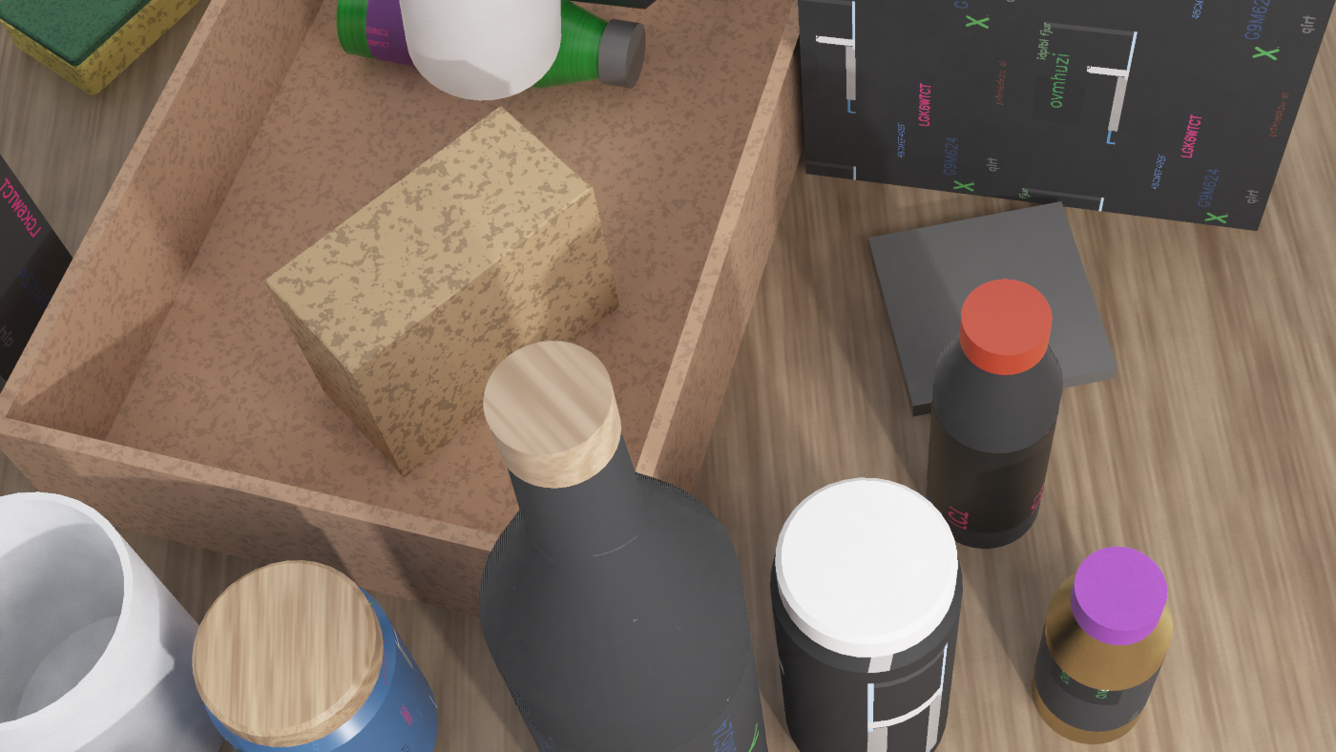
The jar seen at x=866, y=618 appears at a camera distance of fifty-four centimetres.
Of the bottle seen at x=994, y=415 and the tile seen at x=971, y=258, nearest the camera position is the bottle.
Taking depth into account, the bottle seen at x=994, y=415 and the spot at pixel x=113, y=616 are thirty-six centimetres apart.
The actual distance between the tile seen at x=971, y=258 and the jar seen at x=866, y=618 is close to twenty-six centimetres.
The direct distance between the spot at pixel x=473, y=186 and the spot at pixel x=531, y=624 works out to twenty-seven centimetres.
The spot at pixel x=386, y=227 sits sixty-nine centimetres from the camera.
From the look of it, the spot at pixel x=473, y=186 is seventy centimetres from the camera.
